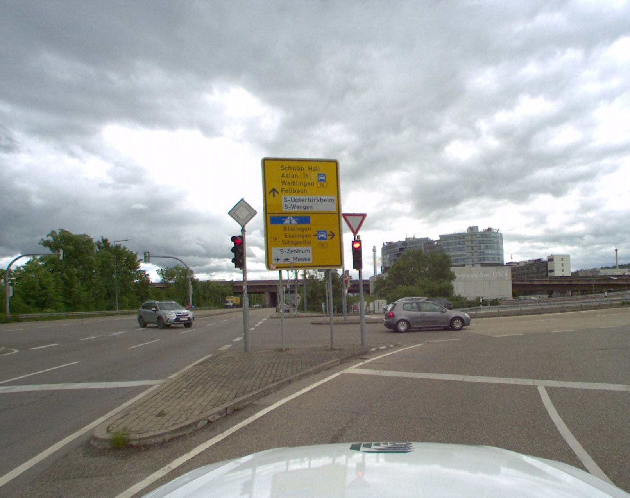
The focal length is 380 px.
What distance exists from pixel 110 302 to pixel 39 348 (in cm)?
5039

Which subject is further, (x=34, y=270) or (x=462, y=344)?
(x=34, y=270)

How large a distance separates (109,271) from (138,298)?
11.5 m

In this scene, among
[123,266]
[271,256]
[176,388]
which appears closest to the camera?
[176,388]

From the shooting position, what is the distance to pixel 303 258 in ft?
37.3

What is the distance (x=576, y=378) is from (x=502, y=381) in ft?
4.95

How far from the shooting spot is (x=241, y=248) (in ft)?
36.9

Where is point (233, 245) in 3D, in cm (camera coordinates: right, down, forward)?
(-221, -7, 1129)

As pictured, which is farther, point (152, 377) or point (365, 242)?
point (365, 242)

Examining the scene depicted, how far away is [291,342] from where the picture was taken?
1452 cm

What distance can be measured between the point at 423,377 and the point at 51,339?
18.0 m

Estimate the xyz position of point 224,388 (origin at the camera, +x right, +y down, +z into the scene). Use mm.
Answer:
(-1418, 2219, 6168)

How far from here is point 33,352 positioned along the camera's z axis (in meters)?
14.0

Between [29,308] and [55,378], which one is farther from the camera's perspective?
[29,308]

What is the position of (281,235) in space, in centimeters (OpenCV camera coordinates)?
(-87, -36, 1148)

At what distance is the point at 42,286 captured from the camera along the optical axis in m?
45.1

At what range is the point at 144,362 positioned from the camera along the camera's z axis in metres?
10.4

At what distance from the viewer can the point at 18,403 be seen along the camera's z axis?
6507mm

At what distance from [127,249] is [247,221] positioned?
195ft

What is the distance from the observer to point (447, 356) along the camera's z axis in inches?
356

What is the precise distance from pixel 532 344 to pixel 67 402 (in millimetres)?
11320

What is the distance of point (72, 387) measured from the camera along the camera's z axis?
24.6 feet

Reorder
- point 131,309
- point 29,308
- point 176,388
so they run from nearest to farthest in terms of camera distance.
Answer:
point 176,388
point 29,308
point 131,309
